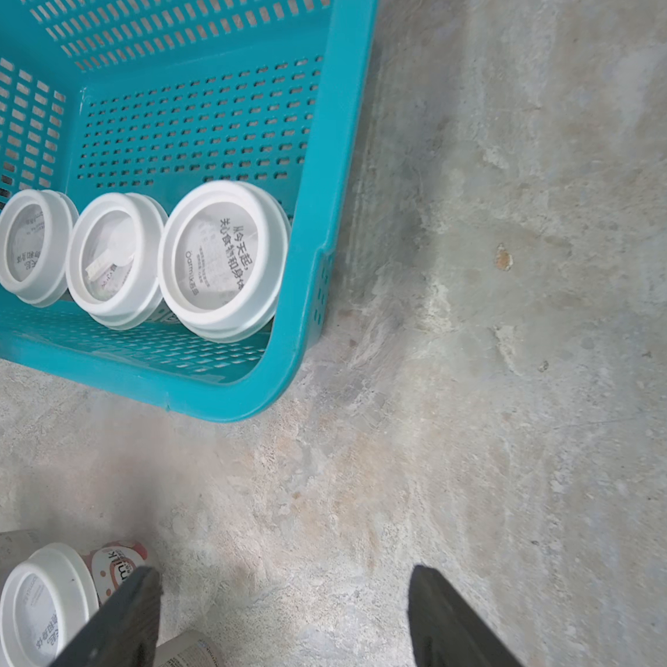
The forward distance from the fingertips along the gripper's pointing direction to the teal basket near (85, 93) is 37 centimeters.
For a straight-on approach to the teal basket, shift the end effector 19 centimeters left and 13 centimeters up.
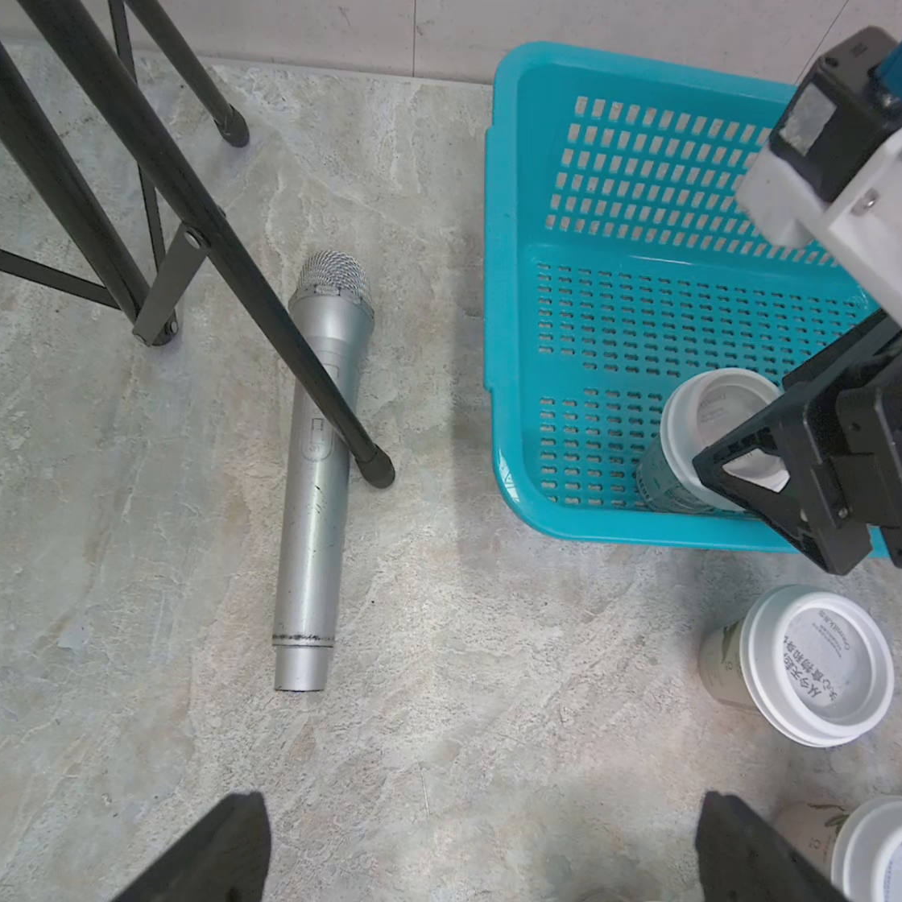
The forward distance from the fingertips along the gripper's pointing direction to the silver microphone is 25 centimeters.
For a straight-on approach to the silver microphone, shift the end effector 9 centimeters left and 4 centimeters up.
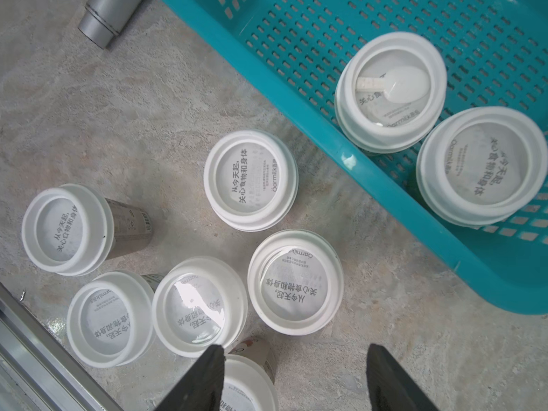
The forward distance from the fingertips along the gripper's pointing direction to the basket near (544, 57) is 20 centimeters.
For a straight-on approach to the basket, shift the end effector 23 centimeters right and 12 centimeters up.
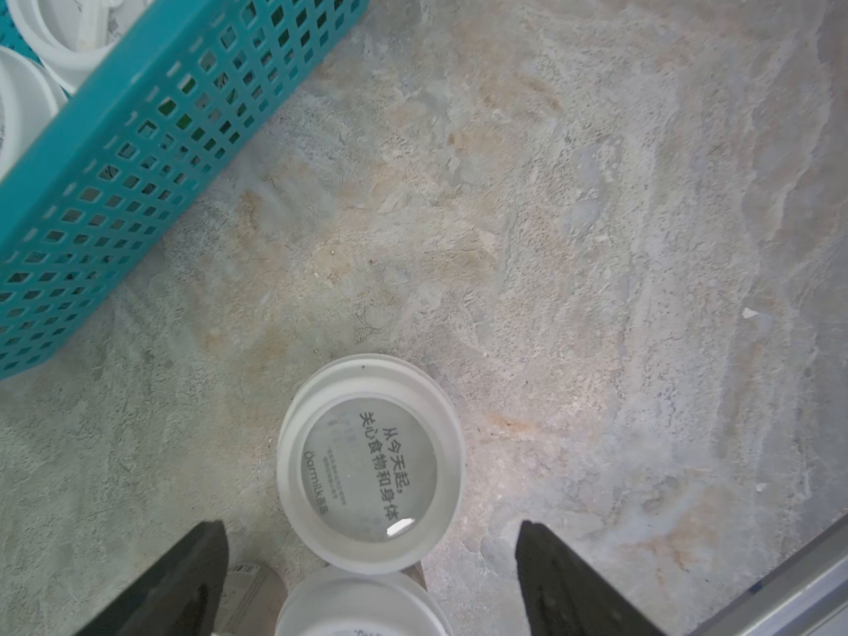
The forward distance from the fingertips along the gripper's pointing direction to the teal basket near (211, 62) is 10 centimeters.
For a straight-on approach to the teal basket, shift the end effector 6 centimeters left and 11 centimeters up.
